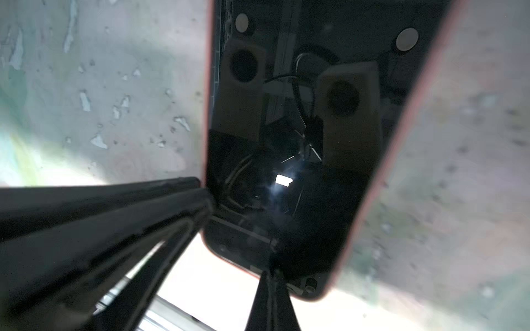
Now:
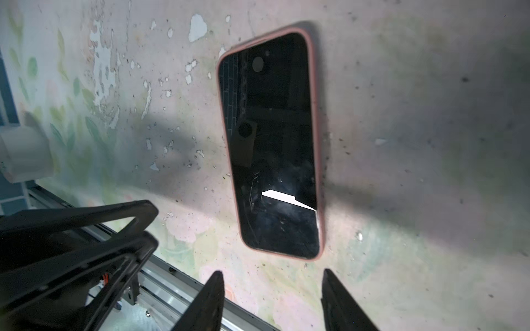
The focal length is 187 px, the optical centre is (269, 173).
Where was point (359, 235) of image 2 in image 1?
[485, 288]
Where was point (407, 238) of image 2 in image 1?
out of view
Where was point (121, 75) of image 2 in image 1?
out of view
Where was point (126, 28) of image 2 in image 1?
out of view
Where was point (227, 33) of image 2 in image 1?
out of view
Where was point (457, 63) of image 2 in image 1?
out of view
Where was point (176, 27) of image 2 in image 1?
out of view
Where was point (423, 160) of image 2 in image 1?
out of view
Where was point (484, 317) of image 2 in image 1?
out of view
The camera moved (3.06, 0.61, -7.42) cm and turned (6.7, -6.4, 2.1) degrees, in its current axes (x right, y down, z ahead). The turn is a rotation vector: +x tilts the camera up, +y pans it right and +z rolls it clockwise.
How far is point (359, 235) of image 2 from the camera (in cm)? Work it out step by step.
Match in image 1: (485, 288)
Lens distortion: small, but non-square pixels can throw off triangulation
Estimated depth: about 13.2 cm
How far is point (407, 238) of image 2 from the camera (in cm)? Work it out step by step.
Match in image 1: out of view, so can't triangulate
Estimated depth: about 12.0 cm
